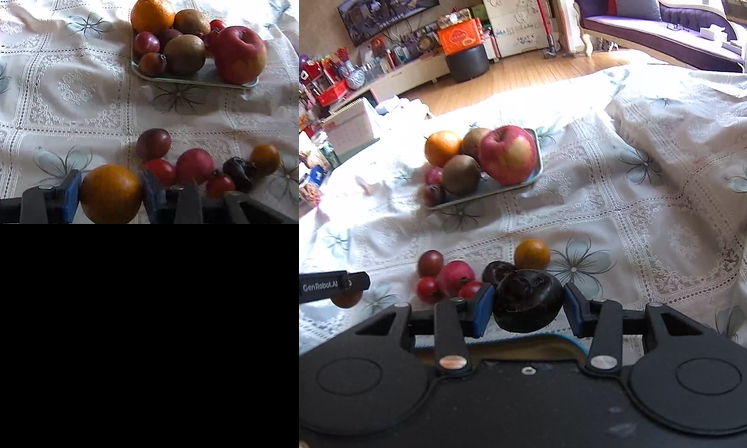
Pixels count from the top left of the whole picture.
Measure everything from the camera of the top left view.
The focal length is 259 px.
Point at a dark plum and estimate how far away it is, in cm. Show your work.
Location: (153, 143)
Edges: (135, 149), (171, 139)
Size in the image = √((171 - 135)² + (149 - 139)²) = 37 px
Physical size ≈ 4.0 cm
Distance from the camera = focal length · physical size / size in the image = 259 · 4.0 / 37 = 28.0 cm
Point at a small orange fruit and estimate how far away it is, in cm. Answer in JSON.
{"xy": [111, 196], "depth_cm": 12.2}
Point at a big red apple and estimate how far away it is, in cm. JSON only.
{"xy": [239, 54], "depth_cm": 28.4}
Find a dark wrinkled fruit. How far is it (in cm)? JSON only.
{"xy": [239, 173], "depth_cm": 24.2}
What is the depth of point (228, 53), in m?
0.294
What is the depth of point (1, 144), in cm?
27.2
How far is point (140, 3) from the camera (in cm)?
34.7
